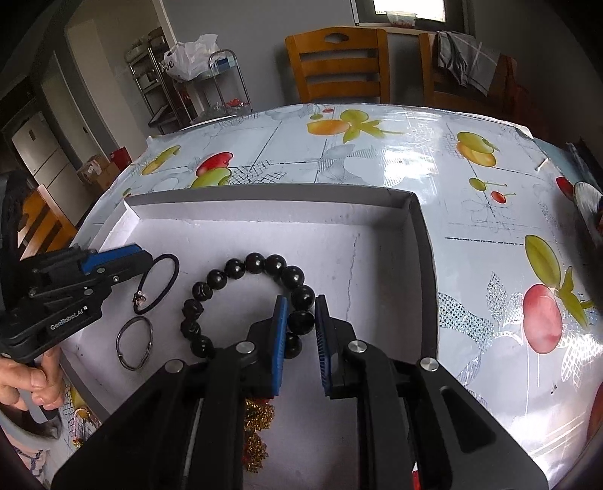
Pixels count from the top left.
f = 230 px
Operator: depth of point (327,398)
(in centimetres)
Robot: Close to 10.2 centimetres.
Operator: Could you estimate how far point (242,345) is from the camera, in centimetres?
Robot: Somewhere near 7.6 centimetres.
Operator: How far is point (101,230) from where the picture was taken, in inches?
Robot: Roughly 7.3 inches from the viewpoint.
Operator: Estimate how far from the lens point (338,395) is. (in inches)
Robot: Maybe 2.5 inches.
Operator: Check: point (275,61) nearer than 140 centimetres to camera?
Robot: Yes
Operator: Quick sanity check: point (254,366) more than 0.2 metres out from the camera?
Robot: No
